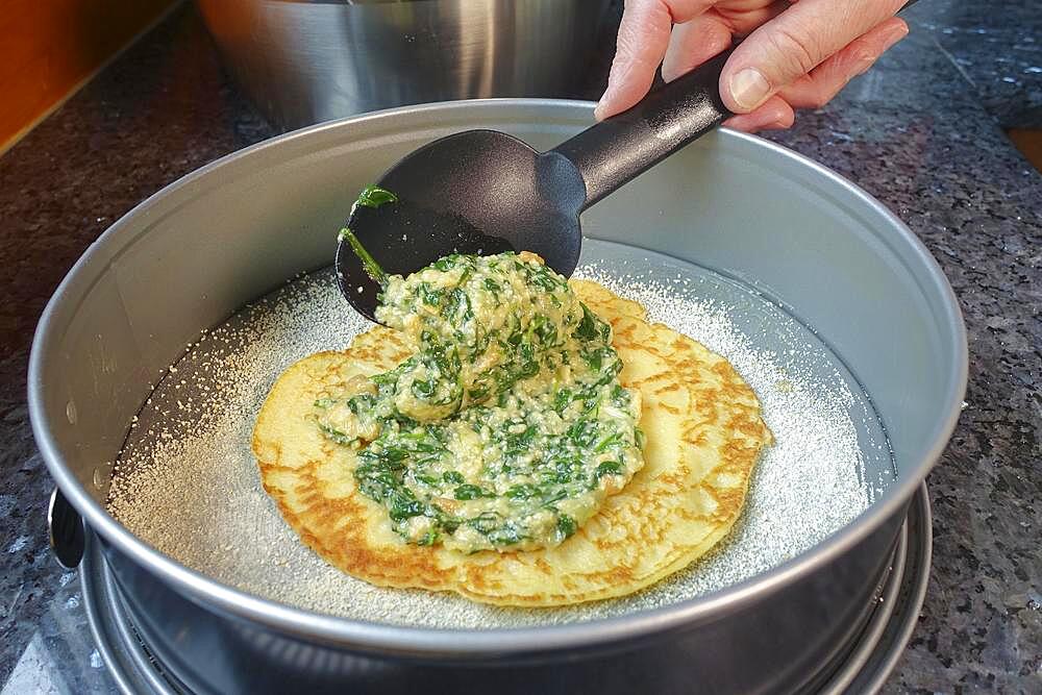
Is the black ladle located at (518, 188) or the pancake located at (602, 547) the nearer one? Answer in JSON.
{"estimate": "pancake"}
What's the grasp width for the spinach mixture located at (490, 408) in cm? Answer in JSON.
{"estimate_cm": 9.7}
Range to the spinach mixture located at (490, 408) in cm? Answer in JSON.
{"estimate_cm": 42.9}
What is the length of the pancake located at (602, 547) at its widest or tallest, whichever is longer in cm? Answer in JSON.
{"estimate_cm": 14.7}
